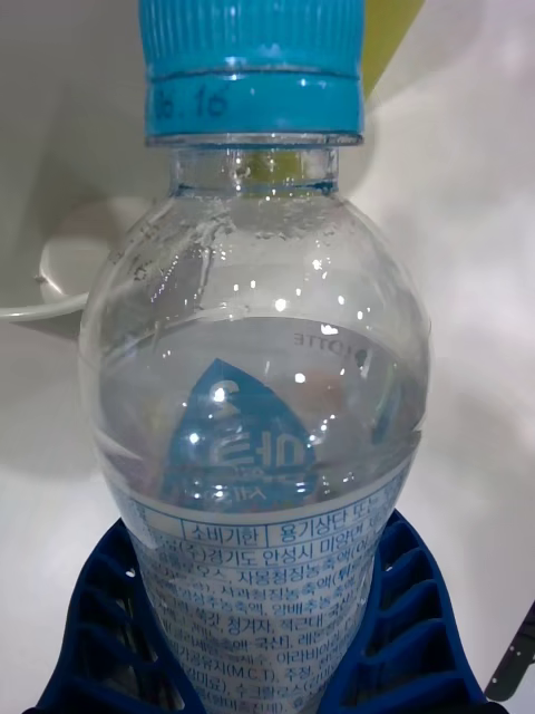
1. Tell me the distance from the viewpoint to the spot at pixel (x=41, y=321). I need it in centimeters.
40.5cm.
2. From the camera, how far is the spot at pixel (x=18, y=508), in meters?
Around 0.378m.
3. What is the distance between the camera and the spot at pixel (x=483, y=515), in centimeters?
Around 42.1cm.
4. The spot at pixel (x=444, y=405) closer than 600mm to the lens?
yes
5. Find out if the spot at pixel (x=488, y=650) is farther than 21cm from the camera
yes
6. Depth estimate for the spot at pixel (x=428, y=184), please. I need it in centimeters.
That's 47.0cm.
